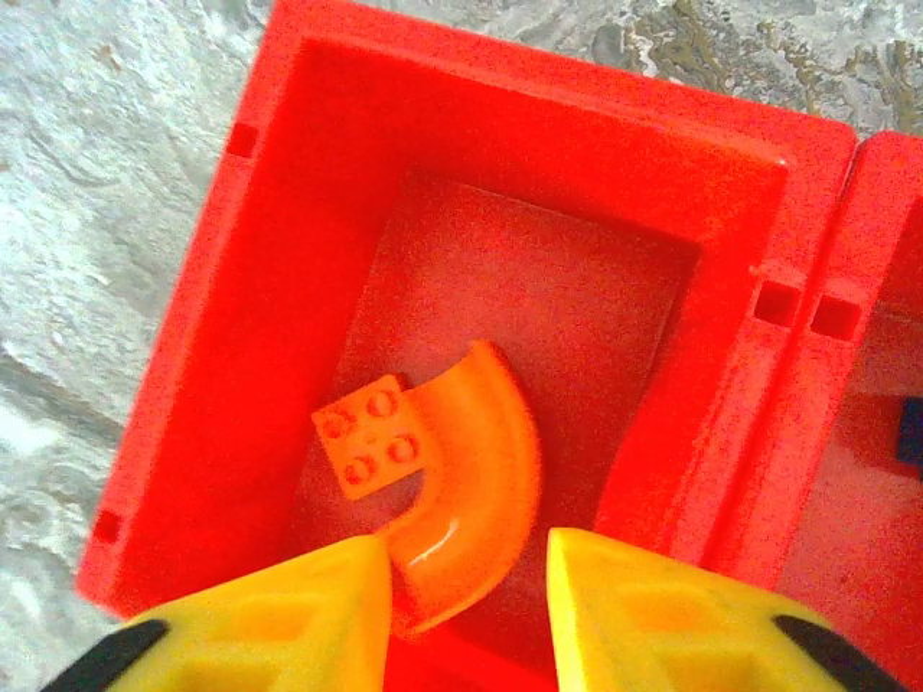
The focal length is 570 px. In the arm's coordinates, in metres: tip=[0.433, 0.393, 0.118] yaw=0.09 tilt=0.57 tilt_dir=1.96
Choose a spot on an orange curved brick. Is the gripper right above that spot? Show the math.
Orange curved brick: at (469, 462)
Where the gripper would land: (512, 493)
Offset right in the image ≈ -0.012 m
Offset up in the image ≈ 0.009 m
Image right, in the arm's axes = (cos(yaw), sin(yaw)) = (cos(0.09), sin(0.09)) = (0.996, 0.090)
Image up, in the arm's axes = (-sin(yaw), cos(yaw)) = (-0.090, 0.996)
Move = offset right · image right + offset up · image up = -0.012 · (0.996, 0.090) + 0.009 · (-0.090, 0.996) = (-0.013, 0.008) m
New position = tip + move = (0.433, 0.393) + (-0.013, 0.008) = (0.420, 0.401) m
Distance to move = √((-0.013)² + 0.008²) = 0.015 m
Lined up (within 0.02 m)? 0.015 < 0.02, so yes
